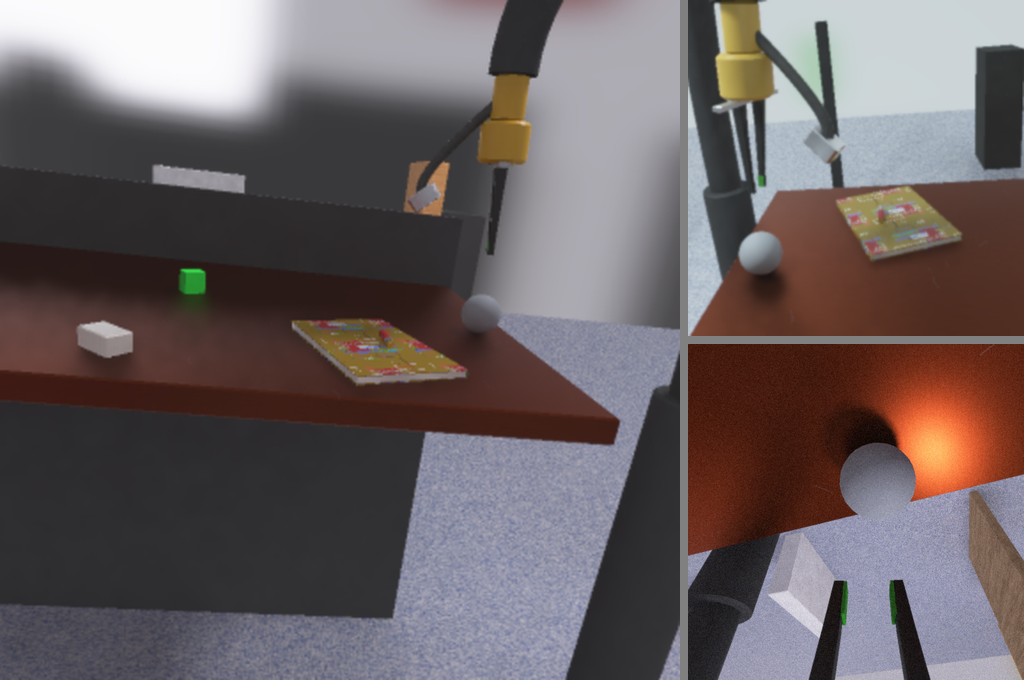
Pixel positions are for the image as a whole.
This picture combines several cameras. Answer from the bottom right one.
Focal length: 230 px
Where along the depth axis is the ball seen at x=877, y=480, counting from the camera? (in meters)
0.14 meters
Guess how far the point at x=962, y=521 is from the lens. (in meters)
1.48 meters
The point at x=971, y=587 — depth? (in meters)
2.05 meters
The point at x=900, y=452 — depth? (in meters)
0.16 meters
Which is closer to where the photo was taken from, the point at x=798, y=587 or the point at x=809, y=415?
The point at x=809, y=415
